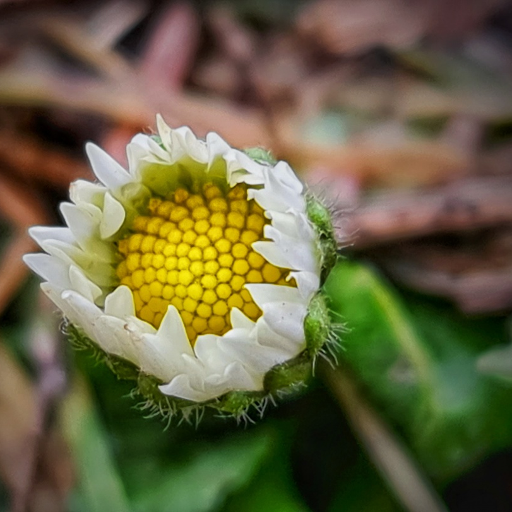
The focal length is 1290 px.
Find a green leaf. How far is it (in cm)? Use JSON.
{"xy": [427, 372], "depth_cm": 6.4}
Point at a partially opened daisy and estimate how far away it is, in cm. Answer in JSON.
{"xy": [193, 271], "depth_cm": 5.2}
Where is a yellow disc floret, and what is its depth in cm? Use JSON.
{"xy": [197, 258], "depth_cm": 5.2}
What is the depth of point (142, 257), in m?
0.053
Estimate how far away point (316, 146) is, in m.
0.071
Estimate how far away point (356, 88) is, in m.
0.073
